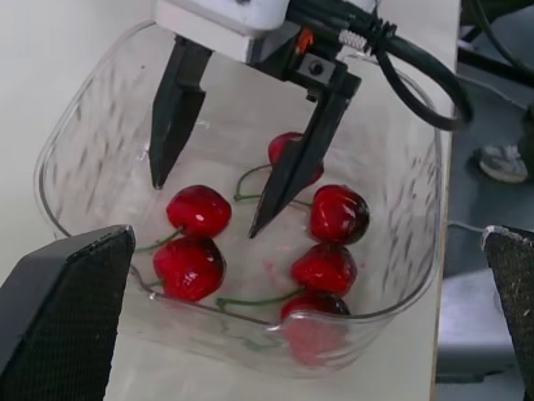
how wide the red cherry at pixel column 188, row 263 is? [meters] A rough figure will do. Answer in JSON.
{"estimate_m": 0.03}
